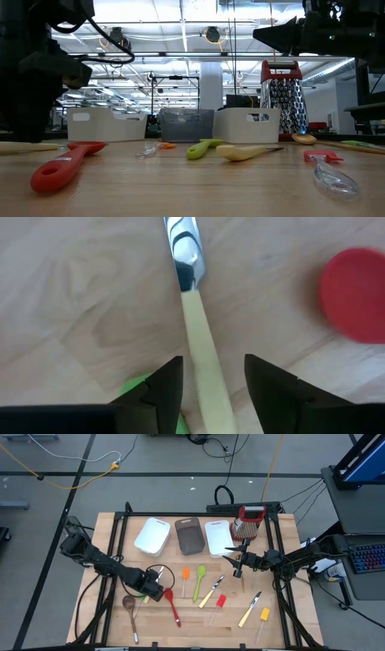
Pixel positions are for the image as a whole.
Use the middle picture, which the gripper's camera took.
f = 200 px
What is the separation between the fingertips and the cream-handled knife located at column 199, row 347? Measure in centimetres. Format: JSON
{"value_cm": 1.1}
